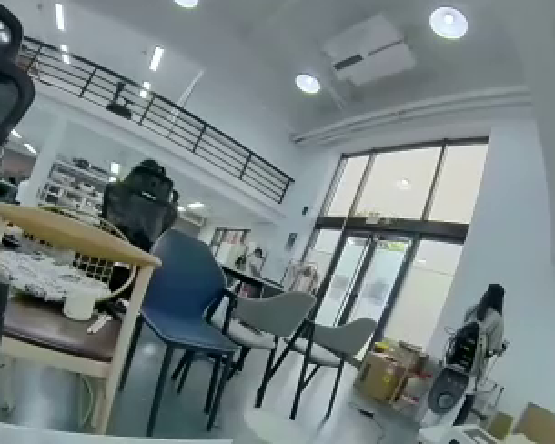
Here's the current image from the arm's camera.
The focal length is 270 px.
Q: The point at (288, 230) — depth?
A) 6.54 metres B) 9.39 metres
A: A) 6.54 metres
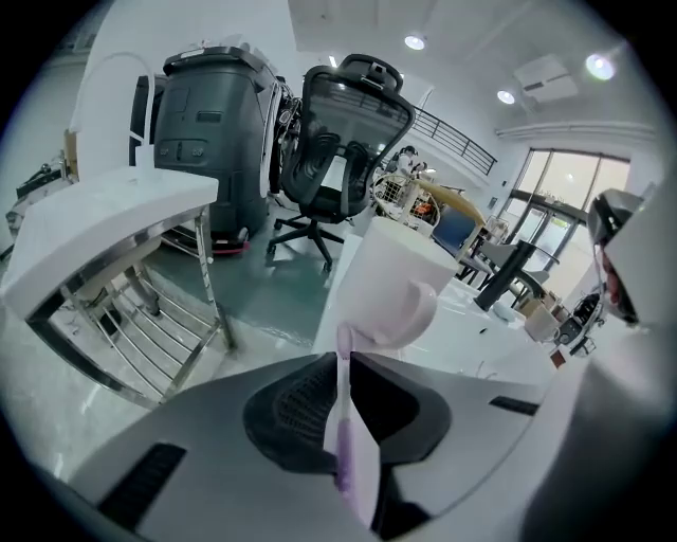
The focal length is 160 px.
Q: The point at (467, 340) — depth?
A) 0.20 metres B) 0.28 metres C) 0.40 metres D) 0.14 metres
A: B) 0.28 metres
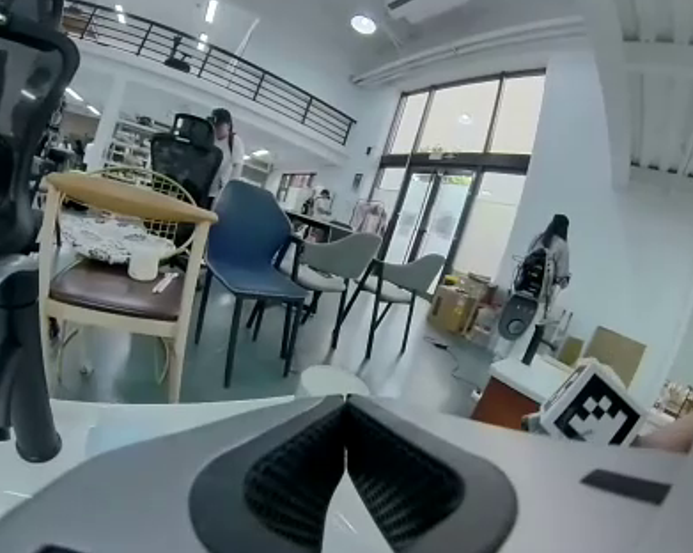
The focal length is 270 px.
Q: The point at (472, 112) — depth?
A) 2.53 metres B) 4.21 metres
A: B) 4.21 metres
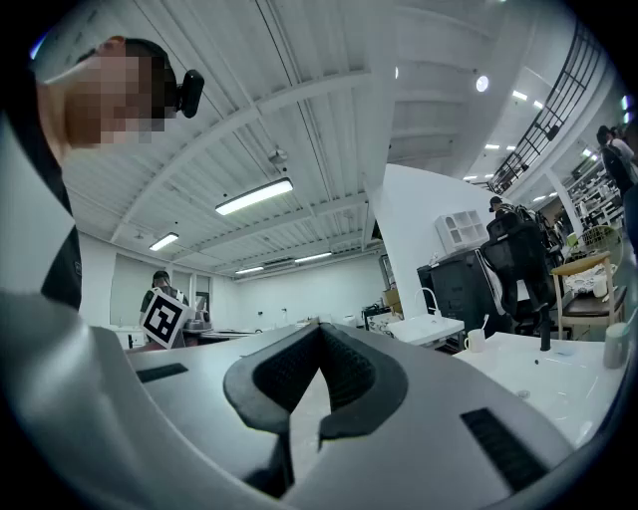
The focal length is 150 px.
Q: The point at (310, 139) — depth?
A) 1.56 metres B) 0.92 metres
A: A) 1.56 metres
